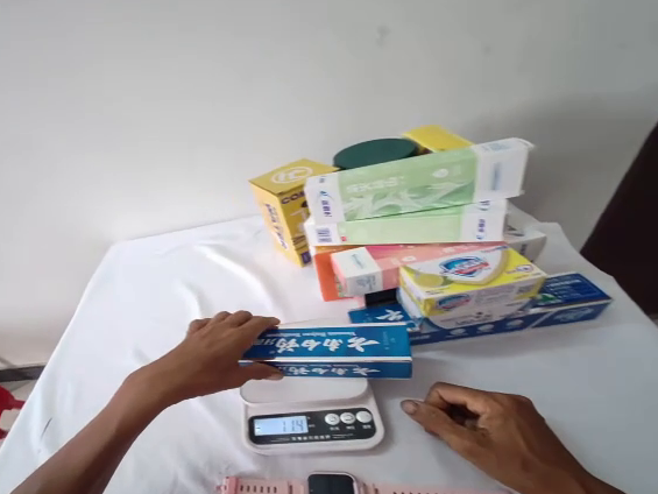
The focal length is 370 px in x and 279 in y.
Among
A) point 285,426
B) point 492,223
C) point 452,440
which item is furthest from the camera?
point 492,223

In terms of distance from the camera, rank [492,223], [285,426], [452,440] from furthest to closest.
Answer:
[492,223] → [285,426] → [452,440]

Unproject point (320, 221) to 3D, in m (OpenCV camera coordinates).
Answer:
(-0.013, -0.033, 0.434)

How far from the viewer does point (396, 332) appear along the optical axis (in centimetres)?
36.0

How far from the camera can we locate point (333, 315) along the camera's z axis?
496mm

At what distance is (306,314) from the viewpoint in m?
0.50

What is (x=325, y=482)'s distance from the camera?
28.5cm

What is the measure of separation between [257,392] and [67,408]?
270 millimetres

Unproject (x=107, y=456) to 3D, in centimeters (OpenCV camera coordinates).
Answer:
(-15.7, 20.0, 20.9)

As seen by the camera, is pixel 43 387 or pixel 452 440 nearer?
pixel 452 440

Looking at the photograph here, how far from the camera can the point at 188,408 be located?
364mm

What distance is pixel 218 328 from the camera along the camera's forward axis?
0.32 metres

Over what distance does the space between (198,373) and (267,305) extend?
9.70 inches

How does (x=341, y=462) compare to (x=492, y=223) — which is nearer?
(x=341, y=462)

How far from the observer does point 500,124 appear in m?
0.77

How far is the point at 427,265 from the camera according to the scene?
15.61 inches

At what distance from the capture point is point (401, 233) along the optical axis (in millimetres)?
428

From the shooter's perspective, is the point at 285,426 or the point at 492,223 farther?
the point at 492,223

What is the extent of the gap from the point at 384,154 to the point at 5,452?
2.319 feet

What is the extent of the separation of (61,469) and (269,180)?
1.587 ft

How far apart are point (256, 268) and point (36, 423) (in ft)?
1.39

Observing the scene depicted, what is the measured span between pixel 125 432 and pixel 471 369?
0.33 meters

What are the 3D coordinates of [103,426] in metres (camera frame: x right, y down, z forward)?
(-0.163, 0.174, 0.219)
